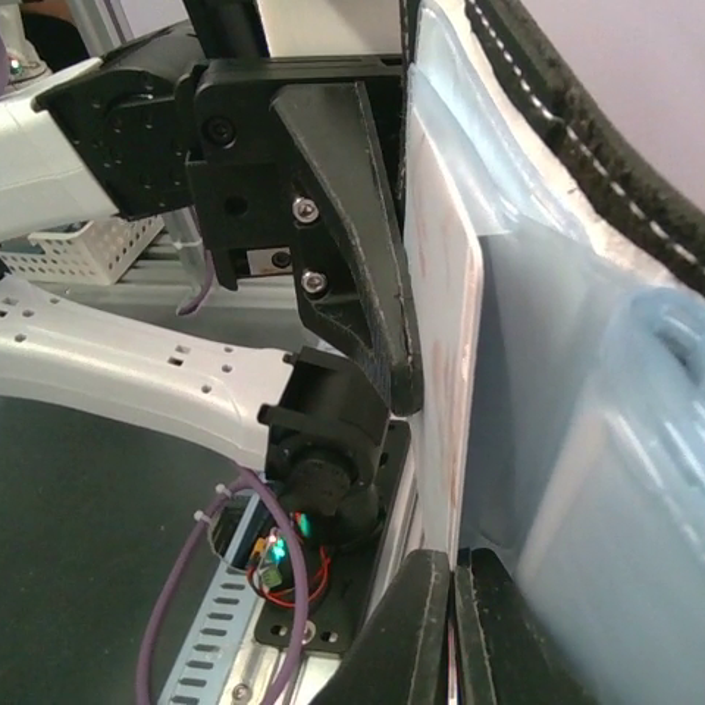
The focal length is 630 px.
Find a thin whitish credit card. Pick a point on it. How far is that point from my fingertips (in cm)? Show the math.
Where the fingertips would meet: pixel (460, 582), depth ≈ 9.5 cm
Thin whitish credit card: pixel (442, 241), depth ≈ 8.8 cm
Ahead = object depth − fingertip depth = 8.8 − 9.5 = -0.7 cm
Right of the fingertips ≈ -0.3 cm
Down from the fingertips ≈ -5.0 cm
Total distance = √(ahead² + right² + down²) = √((-0.7)² + (-0.3)² + (-5.0)²) = 5.1 cm
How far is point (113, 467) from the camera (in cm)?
54.4
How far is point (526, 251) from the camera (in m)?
0.07
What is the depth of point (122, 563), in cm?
47.3
